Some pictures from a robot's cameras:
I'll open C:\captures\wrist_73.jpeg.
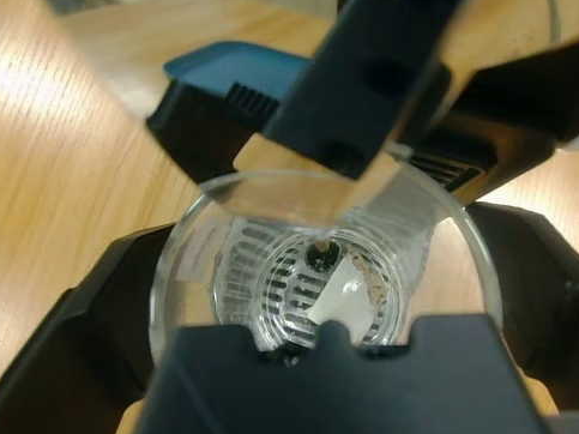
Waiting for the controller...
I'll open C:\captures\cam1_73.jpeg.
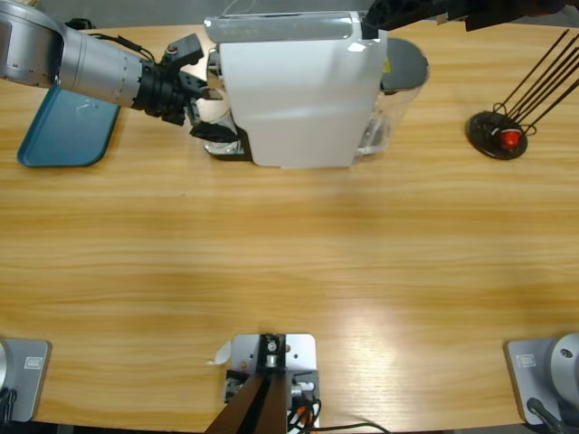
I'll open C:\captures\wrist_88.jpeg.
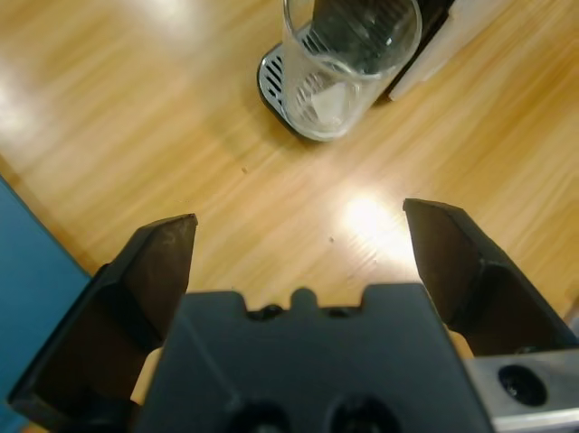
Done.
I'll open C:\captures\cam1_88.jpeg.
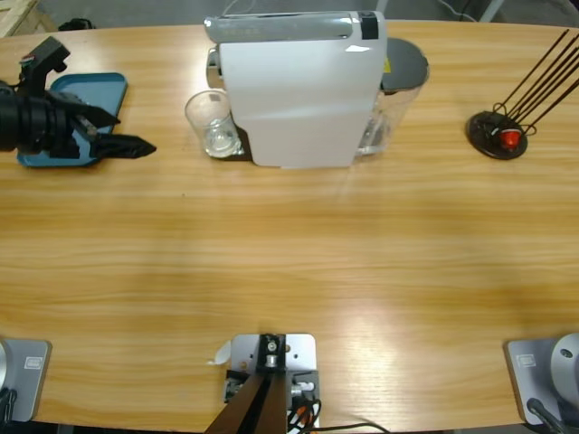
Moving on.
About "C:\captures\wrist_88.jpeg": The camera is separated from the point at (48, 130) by 21.4 centimeters.
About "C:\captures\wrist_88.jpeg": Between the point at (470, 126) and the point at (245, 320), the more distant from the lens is the point at (470, 126).
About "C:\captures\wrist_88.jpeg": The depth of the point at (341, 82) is 14.5 centimeters.
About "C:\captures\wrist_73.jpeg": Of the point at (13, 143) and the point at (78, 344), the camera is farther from the point at (13, 143).
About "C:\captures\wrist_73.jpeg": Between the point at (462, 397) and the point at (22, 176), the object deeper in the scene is the point at (22, 176).
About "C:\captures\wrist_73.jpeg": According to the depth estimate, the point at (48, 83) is 22.3 centimeters from the camera.
